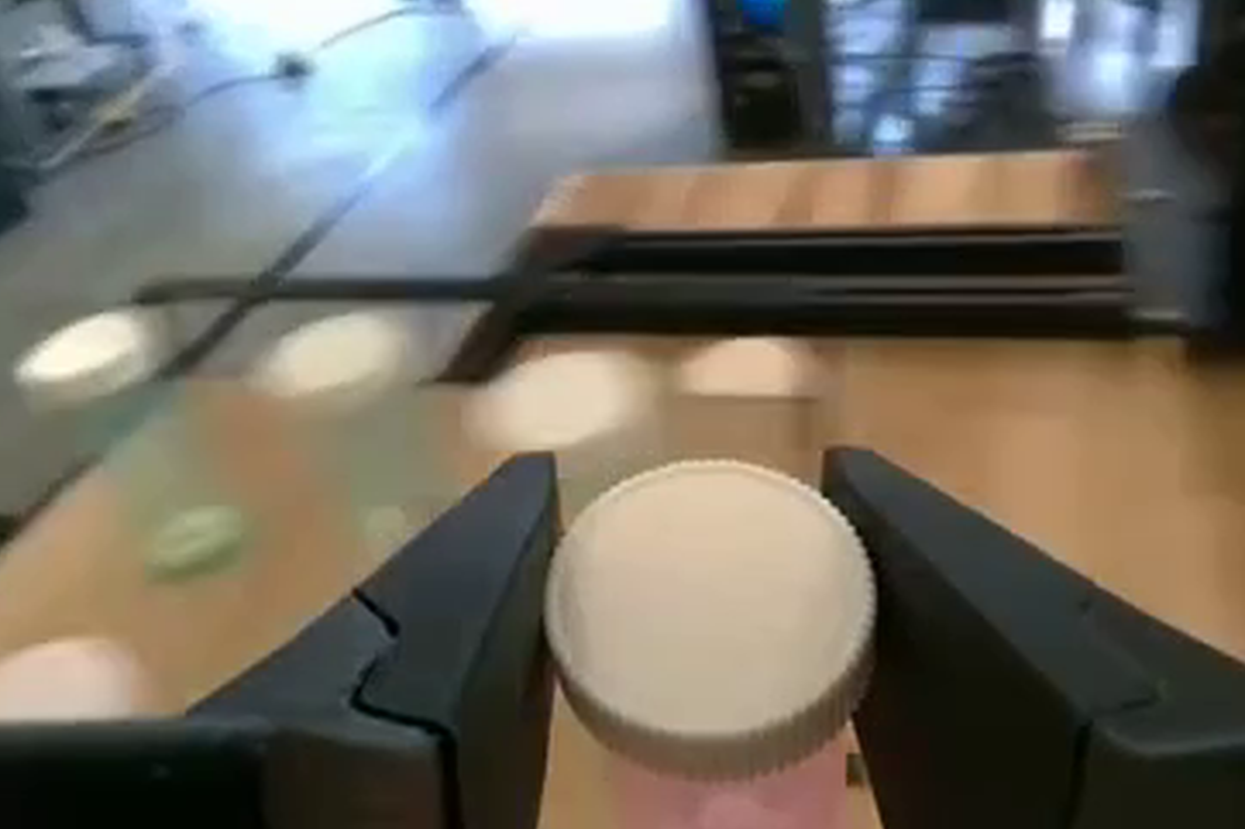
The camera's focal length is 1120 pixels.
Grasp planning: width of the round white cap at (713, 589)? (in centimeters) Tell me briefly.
Best guess: 2.4 centimetres.

